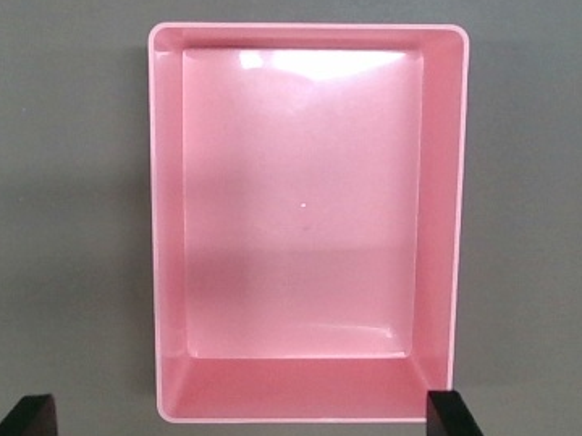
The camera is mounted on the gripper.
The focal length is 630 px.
Q: How far must the end effector move forward until its tips are level with the pink bin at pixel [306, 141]?
A: 41.7 cm
Q: sideways and vertical correction to aim the gripper at the pink bin?
A: 3.6 cm right; 4.3 cm up
